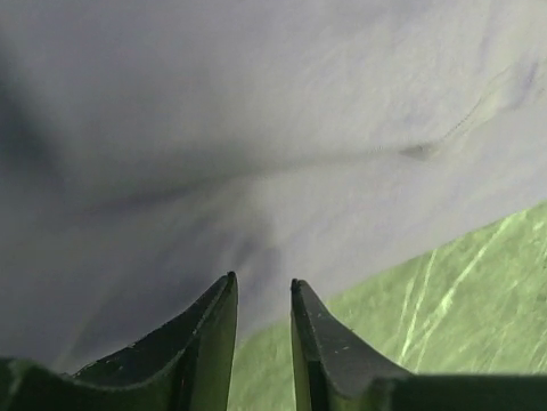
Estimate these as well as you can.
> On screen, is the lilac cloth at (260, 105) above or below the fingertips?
above
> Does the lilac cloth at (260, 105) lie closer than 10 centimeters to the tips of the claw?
yep
